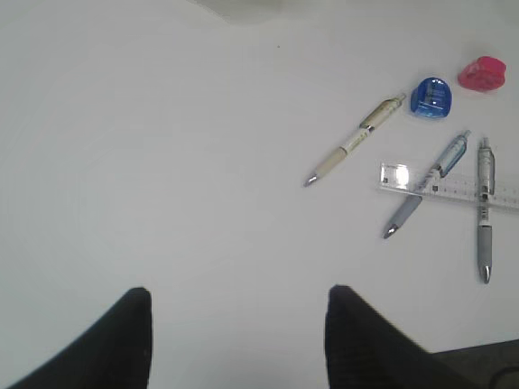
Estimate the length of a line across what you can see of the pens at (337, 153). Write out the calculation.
Actual size ≈ 14.5 cm
Edges: (303, 185), (401, 95)
Size in pixels = √((401 − 303)² + (185 − 95)²) = 133 px
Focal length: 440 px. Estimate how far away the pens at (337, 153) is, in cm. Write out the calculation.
Distance from the camera = focal length × actual size ÷ size in pixels = 440 × 14.5 ÷ 133 = 48.0 cm
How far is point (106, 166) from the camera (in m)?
0.442
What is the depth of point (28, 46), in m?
0.470
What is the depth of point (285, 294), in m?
0.419
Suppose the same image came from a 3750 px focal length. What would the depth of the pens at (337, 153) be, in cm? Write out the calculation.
Distance from the camera = focal length × actual size ÷ size in pixels = 3750 × 14.5 ÷ 133 = 408.8 cm
